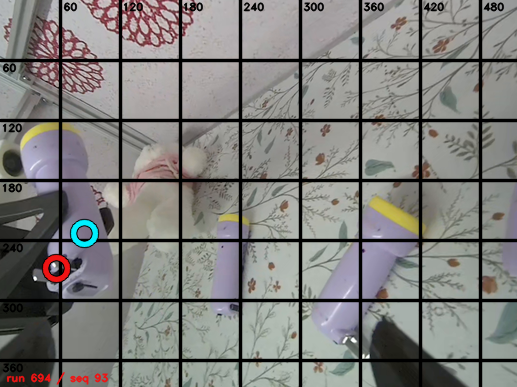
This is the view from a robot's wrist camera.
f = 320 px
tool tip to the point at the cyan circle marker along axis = 9.3 centimetres
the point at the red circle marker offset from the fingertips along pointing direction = 7.9 centimetres
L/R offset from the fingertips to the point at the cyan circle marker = left 7.9 centimetres
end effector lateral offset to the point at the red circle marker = left 9.3 centimetres
